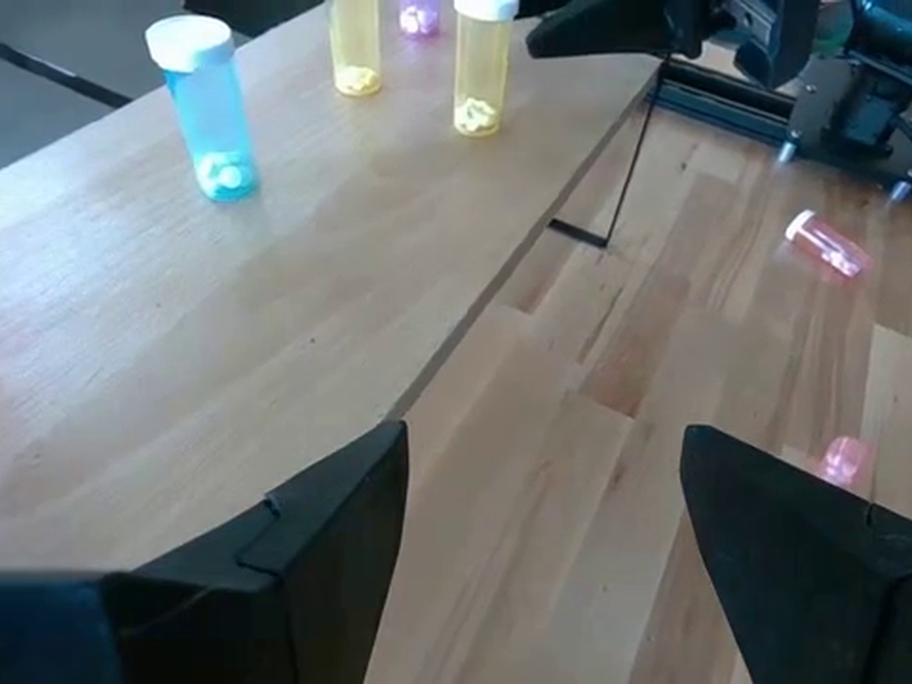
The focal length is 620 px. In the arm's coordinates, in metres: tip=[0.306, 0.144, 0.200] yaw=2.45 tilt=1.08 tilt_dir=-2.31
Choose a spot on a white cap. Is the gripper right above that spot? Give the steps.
White cap: at (187, 38)
Where the gripper would land: below the picture
Error right in the picture ≈ -0.114 m
Error up in the picture ≈ 0.151 m
Picture right, in the arm's axes = (cos(yaw), sin(yaw)) = (cos(2.45), sin(2.45)) = (-0.770, 0.638)
Picture up, in the arm's axes = (-sin(yaw), cos(yaw)) = (-0.638, -0.770)
Move = error right × picture right + error up × picture up = -0.114 × (-0.770, 0.638) + 0.151 × (-0.638, -0.770) = (-0.009, -0.189) m
New position = tip + move = (0.306, 0.144) + (-0.009, -0.189) = (0.297, -0.045) m
Length of the move = √((-0.009)² + (-0.189)²) = 0.189 m
Lined up (within 0.02 m)? 0.189 ≥ 0.02, so no
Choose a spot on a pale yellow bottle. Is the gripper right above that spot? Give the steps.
Pale yellow bottle: at (479, 50)
Where the gripper would land: below the picture
Error right in the picture ≈ -0.019 m
Error up in the picture ≈ 0.208 m
Picture right, in the arm's axes = (cos(yaw), sin(yaw)) = (cos(2.45), sin(2.45)) = (-0.770, 0.638)
Picture up, in the arm's axes = (-sin(yaw), cos(yaw)) = (-0.638, -0.770)
Move = error right × picture right + error up × picture up = -0.019 × (-0.770, 0.638) + 0.208 × (-0.638, -0.770) = (-0.118, -0.172) m
New position = tip + move = (0.306, 0.144) + (-0.118, -0.172) = (0.188, -0.028) m
Length of the move = √((-0.118)² + (-0.172)²) = 0.209 m
Lined up (within 0.02 m)? 0.209 ≥ 0.02, so no
